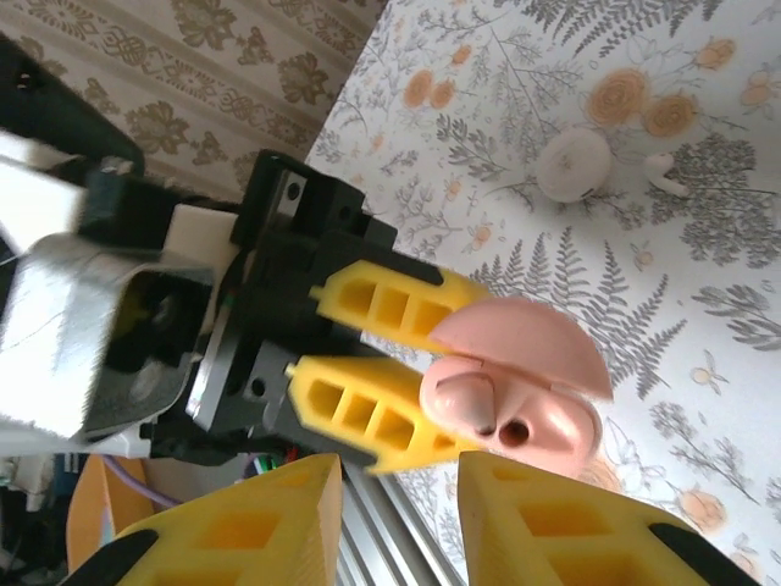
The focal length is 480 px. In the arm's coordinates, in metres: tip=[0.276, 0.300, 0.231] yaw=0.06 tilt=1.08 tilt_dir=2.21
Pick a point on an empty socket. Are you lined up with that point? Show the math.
Empty socket: pixel (511, 430)
Where the gripper would land if lowered straight down: (710, 475)
Gap right in the image ≈ 0.000 m
Gap up in the image ≈ 0.011 m
Image right, in the arm's axes = (cos(yaw), sin(yaw)) = (cos(0.06), sin(0.06)) = (0.998, 0.060)
Image up, in the arm's axes = (-sin(yaw), cos(yaw)) = (-0.060, 0.998)
Move = gap right × image right + gap up × image up = 0.000 × (0.998, 0.060) + 0.011 × (-0.060, 0.998) = (-0.001, 0.011) m
New position = tip + move = (0.276, 0.300) + (-0.001, 0.011) = (0.275, 0.311) m
Length of the move = √((-0.001)² + 0.011²) = 0.011 m
Lined up (within 0.02 m)? 0.011 < 0.02, so yes
